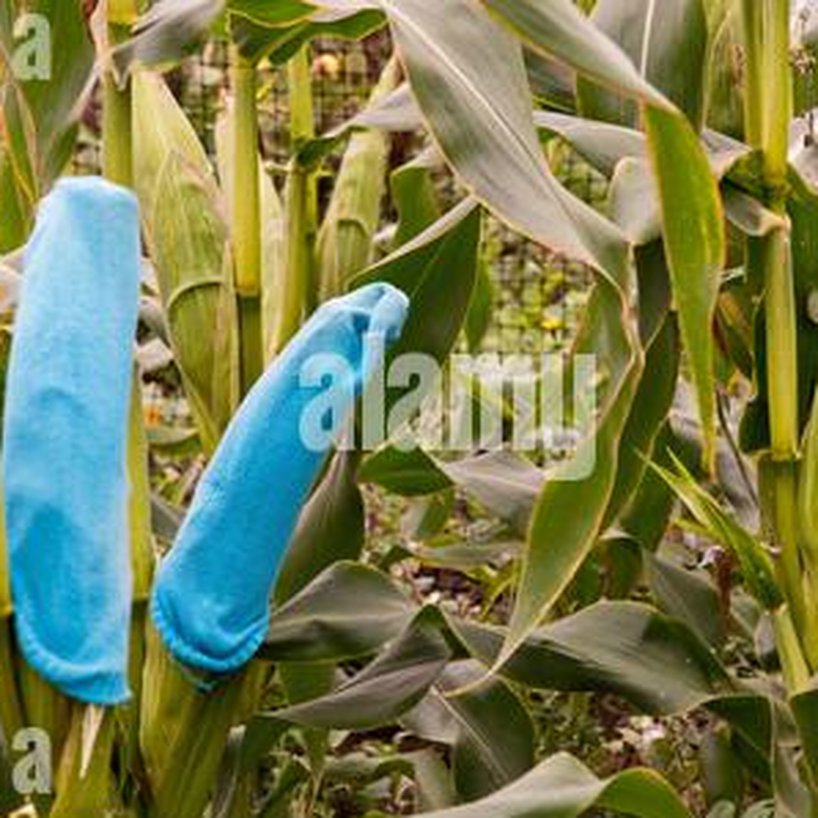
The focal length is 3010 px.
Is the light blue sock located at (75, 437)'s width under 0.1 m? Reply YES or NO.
YES
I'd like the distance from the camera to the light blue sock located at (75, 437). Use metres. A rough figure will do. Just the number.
1.4
